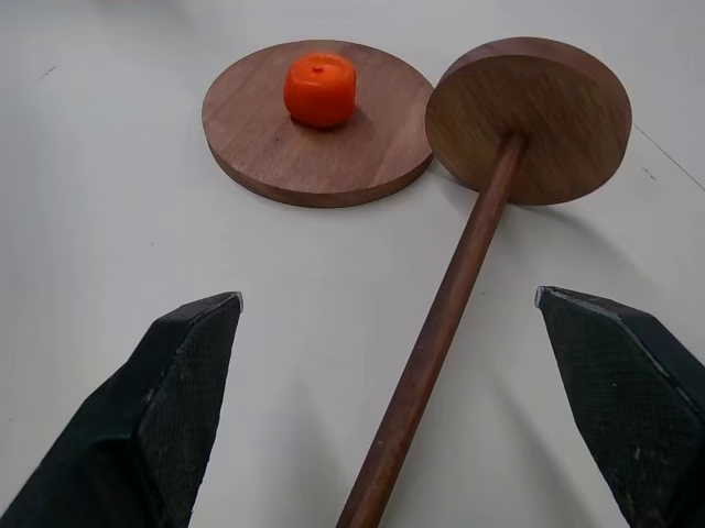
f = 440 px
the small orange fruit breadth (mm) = 37
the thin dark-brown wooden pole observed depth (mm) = 110
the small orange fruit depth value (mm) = 221
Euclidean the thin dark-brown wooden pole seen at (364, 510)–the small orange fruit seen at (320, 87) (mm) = 190
